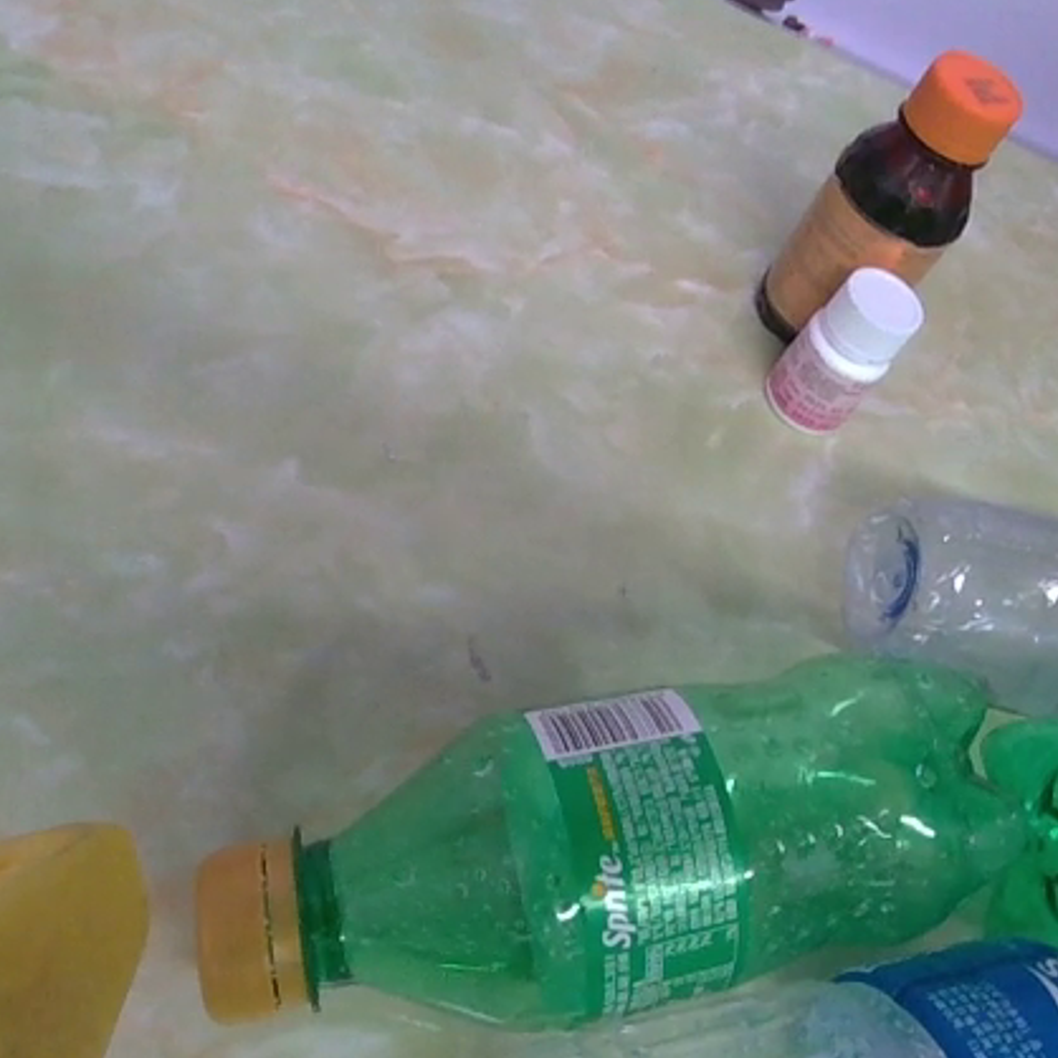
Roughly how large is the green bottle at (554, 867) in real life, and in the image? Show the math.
Real size: about 15.2 cm
Opposite edges: (197, 934), (988, 787)
Size in the image = sqrt((988 - 197)^2 + (934 - 787)^2) = 805 px
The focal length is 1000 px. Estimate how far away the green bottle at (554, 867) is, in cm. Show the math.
Distance from the camera = focal length * real size / size in the image = 1000 * 15.2 / 805 = 18.9 cm
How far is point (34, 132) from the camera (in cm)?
27.4
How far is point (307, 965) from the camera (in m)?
0.17
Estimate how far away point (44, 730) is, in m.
0.20
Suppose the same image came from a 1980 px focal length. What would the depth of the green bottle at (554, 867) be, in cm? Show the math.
Distance from the camera = focal length * real size / size in the image = 1980 * 15.2 / 805 = 37.4 cm
